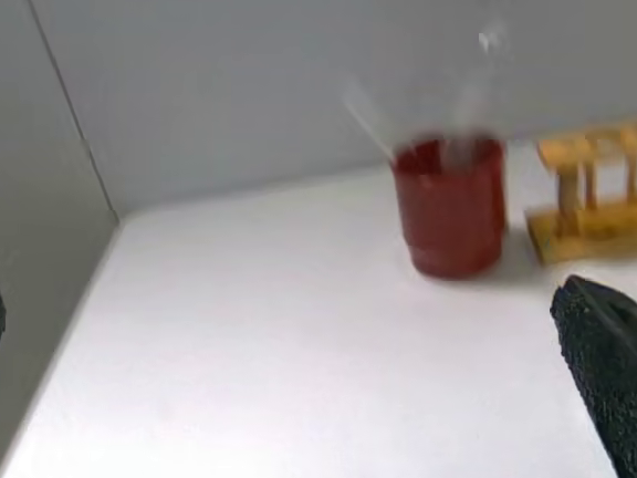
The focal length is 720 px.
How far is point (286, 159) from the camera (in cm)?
74.4
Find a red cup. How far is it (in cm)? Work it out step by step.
Position in the image: (449, 196)
Endpoints: (399, 208), (503, 206)
Span in the image = sqrt((503 - 399)**2 + (208 - 206)**2) = 104 px
Physical span ~ 7.2 cm
Depth = focal length * physical span / span in the image = 720 * 7.2 / 104 = 49.8 cm
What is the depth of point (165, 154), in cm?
76.2
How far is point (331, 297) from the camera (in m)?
0.56
